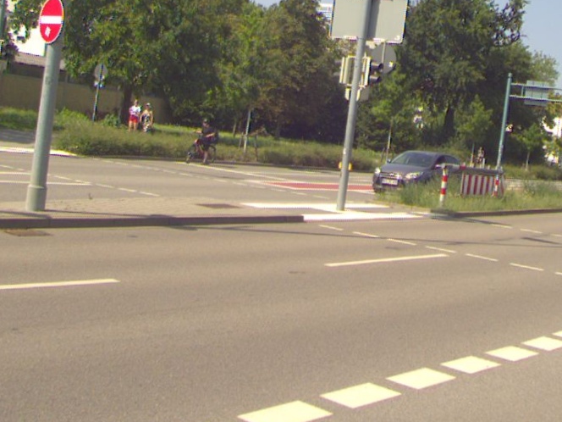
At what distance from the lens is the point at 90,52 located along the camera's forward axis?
145ft

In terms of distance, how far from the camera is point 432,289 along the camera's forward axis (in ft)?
30.1

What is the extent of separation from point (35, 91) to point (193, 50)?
15152mm

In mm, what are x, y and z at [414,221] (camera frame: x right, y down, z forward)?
(2758, 203, 17166)

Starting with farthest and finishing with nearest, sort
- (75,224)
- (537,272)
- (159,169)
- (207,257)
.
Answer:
(159,169)
(537,272)
(75,224)
(207,257)

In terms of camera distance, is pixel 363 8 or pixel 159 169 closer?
pixel 363 8

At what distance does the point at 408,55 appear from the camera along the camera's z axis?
74591mm

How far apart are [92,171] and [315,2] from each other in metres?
40.1

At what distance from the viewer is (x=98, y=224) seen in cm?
1107

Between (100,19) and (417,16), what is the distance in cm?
4182

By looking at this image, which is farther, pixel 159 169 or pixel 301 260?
pixel 159 169

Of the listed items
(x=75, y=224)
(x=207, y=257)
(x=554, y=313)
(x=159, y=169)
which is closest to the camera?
(x=554, y=313)

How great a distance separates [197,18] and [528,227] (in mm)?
27976

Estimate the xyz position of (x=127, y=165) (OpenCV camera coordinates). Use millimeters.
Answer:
(-4631, -1361, 25578)

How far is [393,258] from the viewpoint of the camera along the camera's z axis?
11.3 meters

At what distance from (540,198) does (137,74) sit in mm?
25686

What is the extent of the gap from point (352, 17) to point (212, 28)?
23.7 m

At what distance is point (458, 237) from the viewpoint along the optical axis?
15.0 meters

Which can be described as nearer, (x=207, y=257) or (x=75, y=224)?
(x=207, y=257)

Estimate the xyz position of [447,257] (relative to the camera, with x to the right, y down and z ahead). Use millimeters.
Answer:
(2418, 631, 12097)

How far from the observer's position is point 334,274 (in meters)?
9.42

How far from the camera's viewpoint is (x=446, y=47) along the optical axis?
7302 centimetres

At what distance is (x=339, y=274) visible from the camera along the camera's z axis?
371 inches
